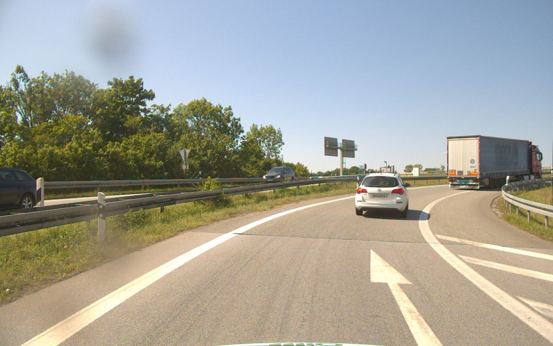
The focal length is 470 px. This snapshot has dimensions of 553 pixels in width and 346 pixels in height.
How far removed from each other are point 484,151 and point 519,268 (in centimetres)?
3060

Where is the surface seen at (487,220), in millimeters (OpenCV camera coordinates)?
(7001, 1632, 15762)

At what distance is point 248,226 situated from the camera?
40.9 ft

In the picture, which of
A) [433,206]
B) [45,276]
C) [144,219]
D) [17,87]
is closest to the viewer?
[45,276]

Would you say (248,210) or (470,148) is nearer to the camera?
(248,210)

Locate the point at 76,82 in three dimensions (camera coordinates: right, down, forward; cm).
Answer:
(-1699, -694, 3858)

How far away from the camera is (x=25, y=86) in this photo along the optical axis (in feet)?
104

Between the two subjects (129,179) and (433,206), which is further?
(129,179)

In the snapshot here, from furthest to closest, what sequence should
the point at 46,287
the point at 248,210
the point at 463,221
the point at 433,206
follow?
the point at 433,206, the point at 248,210, the point at 463,221, the point at 46,287

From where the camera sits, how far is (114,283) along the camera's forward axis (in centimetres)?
609

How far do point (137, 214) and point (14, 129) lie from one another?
65.7 ft

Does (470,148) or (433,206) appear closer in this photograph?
(433,206)

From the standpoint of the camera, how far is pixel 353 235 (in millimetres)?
11382

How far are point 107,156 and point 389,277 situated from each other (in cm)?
2735

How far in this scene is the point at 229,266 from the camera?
24.3ft

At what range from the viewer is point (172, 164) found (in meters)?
38.3

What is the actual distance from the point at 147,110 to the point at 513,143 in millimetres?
34488

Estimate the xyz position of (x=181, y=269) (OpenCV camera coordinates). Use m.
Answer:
(-1.52, 1.44, 7.10)

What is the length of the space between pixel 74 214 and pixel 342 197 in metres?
19.0

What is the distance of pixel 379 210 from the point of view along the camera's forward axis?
15874mm

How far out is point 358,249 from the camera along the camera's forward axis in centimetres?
930

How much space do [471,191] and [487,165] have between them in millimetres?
4532

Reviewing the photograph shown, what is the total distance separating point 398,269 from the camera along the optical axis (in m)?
7.47
